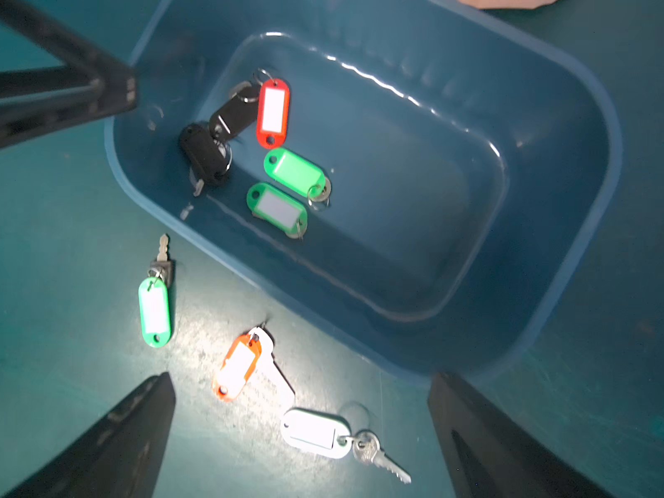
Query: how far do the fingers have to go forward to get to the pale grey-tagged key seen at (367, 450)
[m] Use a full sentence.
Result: Along the gripper's pointing direction, the pale grey-tagged key seen at (367, 450) lies ahead of the fingertips by 0.050 meters.
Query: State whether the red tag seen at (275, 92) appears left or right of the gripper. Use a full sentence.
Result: With the gripper as reference, the red tag seen at (275, 92) sits to the left.
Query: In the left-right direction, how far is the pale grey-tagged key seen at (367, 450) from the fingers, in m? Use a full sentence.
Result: Relative to the jaws, the side-to-side position of the pale grey-tagged key seen at (367, 450) is 0.045 meters right.
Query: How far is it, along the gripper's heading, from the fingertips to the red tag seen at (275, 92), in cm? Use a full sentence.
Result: Looking down the gripper's axis, the fingertips are behind the red tag seen at (275, 92) by 16.5 centimeters.
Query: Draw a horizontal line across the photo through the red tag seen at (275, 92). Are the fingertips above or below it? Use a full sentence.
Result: The fingertips appear below the red tag seen at (275, 92) in the photo.
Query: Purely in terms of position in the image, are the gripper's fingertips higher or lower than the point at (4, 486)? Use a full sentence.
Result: In the image, the gripper's fingertips appear higher than the point at (4, 486).
